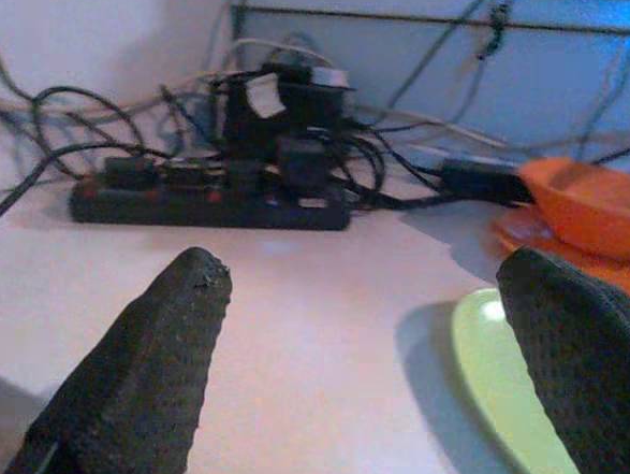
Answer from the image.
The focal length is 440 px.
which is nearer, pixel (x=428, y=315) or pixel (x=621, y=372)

pixel (x=621, y=372)

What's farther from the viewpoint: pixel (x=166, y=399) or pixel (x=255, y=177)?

pixel (x=255, y=177)

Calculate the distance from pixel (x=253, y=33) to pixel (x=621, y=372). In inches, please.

28.2

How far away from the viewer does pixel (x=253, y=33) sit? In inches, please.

26.8

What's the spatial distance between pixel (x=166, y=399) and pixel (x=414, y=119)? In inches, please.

23.1

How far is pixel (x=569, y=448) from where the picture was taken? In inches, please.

2.9

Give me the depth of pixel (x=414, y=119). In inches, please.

23.7

